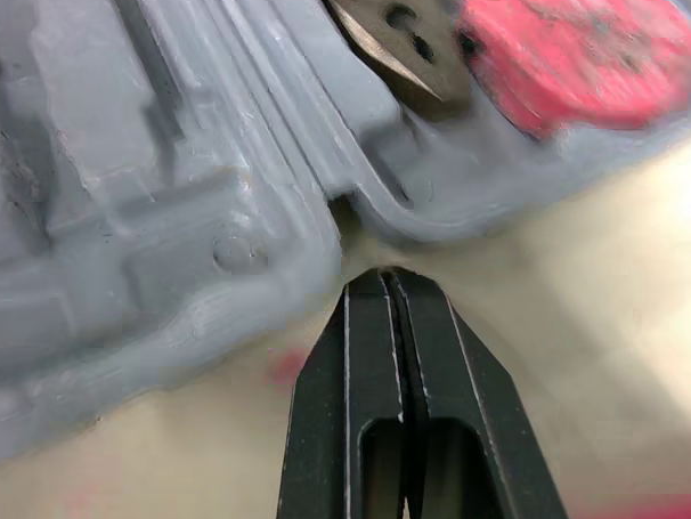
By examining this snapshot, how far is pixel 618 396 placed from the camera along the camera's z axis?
10.1 centimetres

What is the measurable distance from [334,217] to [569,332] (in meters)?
0.06

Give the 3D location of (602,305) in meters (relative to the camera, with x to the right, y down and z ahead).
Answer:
(0.063, 0.011, 0.109)

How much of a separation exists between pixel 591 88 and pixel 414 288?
7.1 cm

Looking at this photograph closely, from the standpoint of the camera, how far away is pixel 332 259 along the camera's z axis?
8.3cm

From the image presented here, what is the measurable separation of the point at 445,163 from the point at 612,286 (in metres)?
0.05

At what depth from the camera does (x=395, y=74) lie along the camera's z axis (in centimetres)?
10.6

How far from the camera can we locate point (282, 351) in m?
0.09

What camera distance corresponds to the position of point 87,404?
0.07 m

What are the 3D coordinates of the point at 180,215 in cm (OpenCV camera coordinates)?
(-3.4, -0.9, 9.2)

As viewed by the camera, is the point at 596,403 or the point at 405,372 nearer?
the point at 405,372

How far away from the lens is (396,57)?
4.21 inches

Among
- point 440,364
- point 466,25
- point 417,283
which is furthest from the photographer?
point 466,25

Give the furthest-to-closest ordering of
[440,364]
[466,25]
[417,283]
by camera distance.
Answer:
1. [466,25]
2. [417,283]
3. [440,364]

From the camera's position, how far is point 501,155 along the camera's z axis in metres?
0.11

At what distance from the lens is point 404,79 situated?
0.345ft

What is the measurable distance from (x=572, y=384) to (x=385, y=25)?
0.10 metres

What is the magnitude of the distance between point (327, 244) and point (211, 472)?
4.9cm

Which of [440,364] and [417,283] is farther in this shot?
[417,283]

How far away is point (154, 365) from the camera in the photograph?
7.5cm

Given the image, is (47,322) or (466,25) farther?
(466,25)

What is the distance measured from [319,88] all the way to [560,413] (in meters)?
0.09

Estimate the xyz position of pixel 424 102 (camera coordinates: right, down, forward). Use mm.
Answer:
(19, -38, 106)
